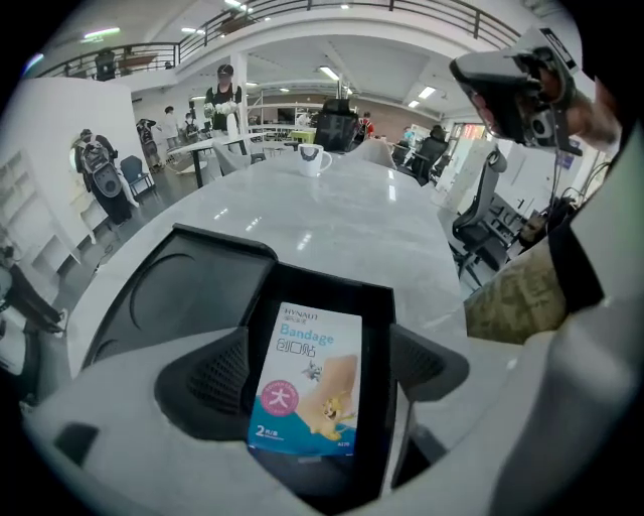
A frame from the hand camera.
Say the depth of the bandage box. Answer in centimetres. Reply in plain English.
About 10.9 centimetres.
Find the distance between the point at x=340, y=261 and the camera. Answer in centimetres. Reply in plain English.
It's 23.4 centimetres away.
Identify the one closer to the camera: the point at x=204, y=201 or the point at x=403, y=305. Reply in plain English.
The point at x=403, y=305 is the nearer one.
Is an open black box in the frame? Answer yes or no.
Yes
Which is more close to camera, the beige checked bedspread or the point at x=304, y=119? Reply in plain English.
I can't find the beige checked bedspread in this picture.
